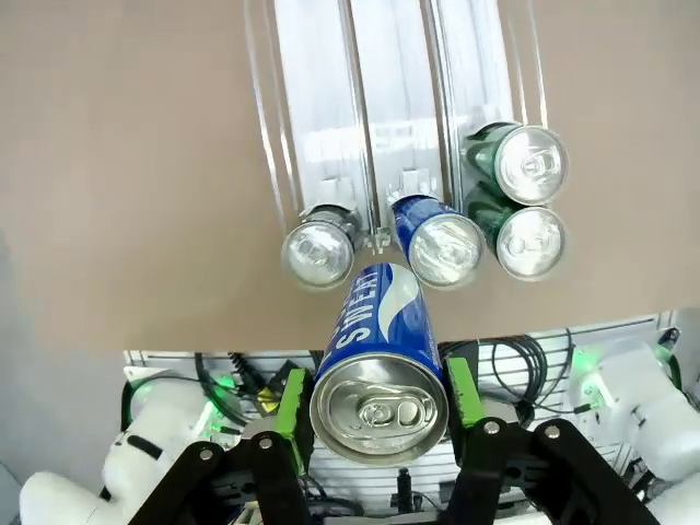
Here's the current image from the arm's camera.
[INFO] the point at (399, 176)/the point at (556, 247) farther from lens: the point at (399, 176)
[INFO] nearer the camera, the point at (256, 58) or the point at (233, 477): the point at (233, 477)
[INFO] the point at (508, 132)-the point at (105, 126) closer to camera: the point at (508, 132)
[INFO] the point at (256, 58) to the point at (293, 71) straight line: 4.3 cm
[INFO] the point at (293, 71) camera range: 34.4 cm
[INFO] the point at (105, 126) distance from the point at (508, 132): 42.4 cm
[INFO] range the point at (233, 477) to the point at (399, 176): 32.3 cm
